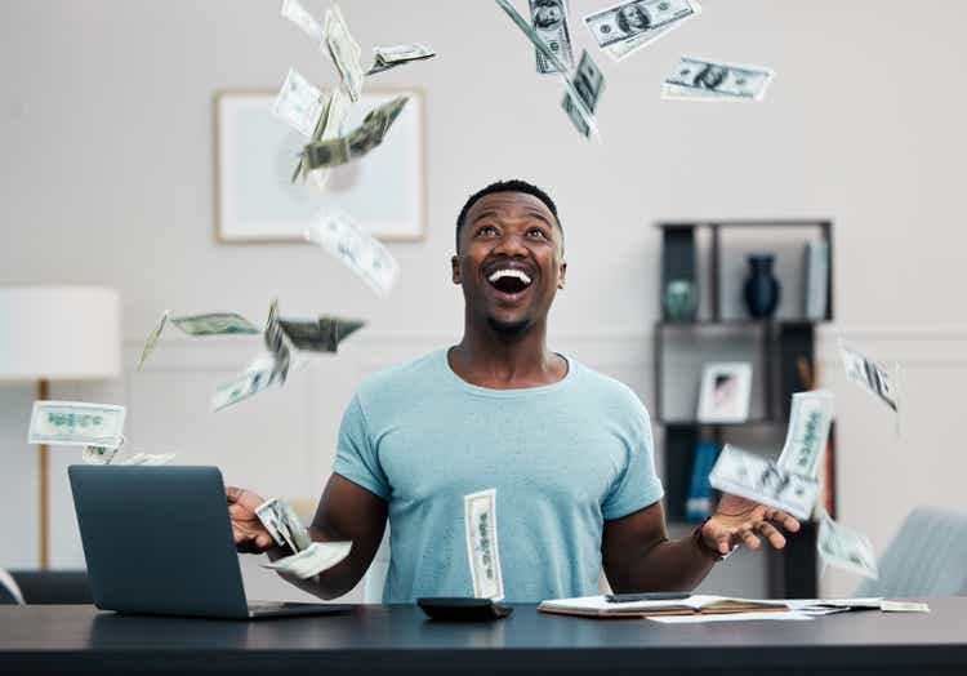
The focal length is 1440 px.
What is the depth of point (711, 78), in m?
2.086
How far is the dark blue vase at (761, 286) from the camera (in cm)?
530.1
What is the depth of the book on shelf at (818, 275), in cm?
523.0
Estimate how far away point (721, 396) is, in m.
5.316
